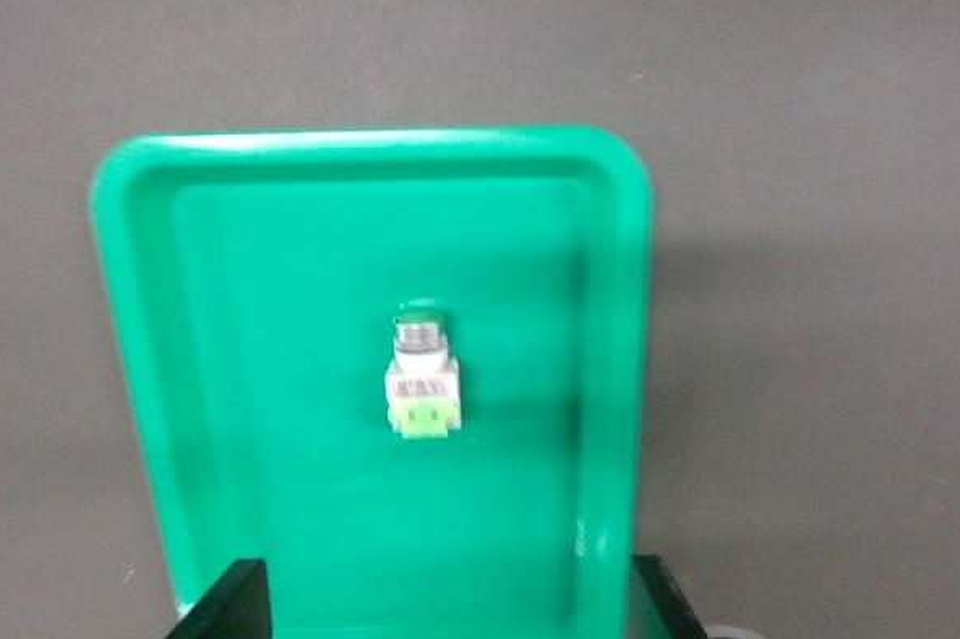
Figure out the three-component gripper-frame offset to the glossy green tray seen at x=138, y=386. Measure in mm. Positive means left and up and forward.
172, 35, 162
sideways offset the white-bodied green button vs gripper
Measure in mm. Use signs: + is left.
26
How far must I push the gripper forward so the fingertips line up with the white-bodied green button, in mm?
163
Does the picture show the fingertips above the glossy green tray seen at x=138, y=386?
no
